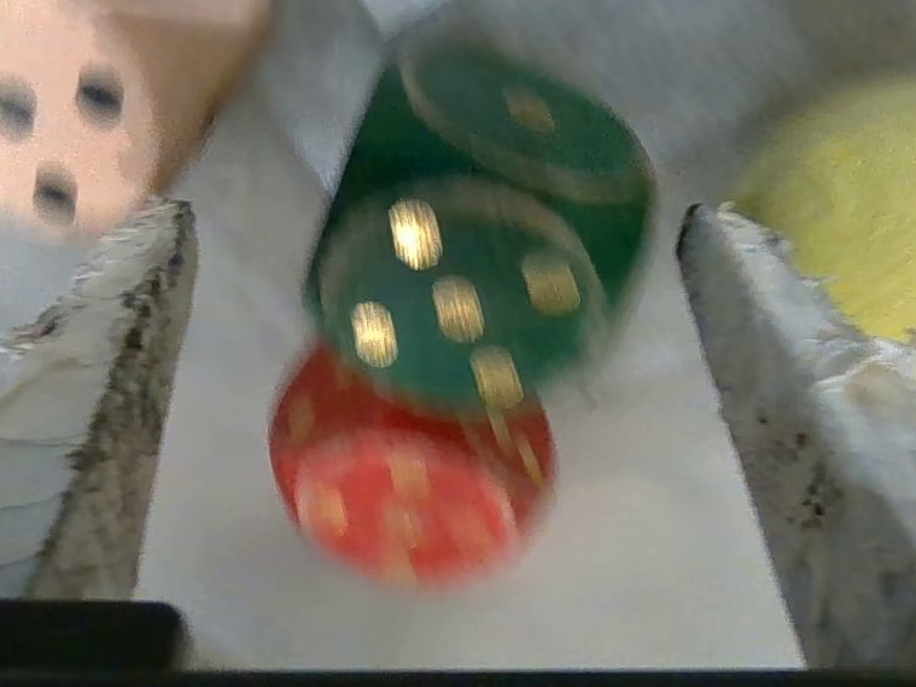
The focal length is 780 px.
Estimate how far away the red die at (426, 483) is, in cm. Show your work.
Physical size: about 5.7 cm
Edges: (271, 440), (538, 514)
Apparent size = sqrt((538 - 271)^2 + (514 - 440)^2) = 277 px
Depth = focal length * physical size / apparent size = 780 * 5.7 / 277 = 16.1 cm
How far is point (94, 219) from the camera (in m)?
0.129
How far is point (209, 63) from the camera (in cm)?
13.0
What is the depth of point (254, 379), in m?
0.214
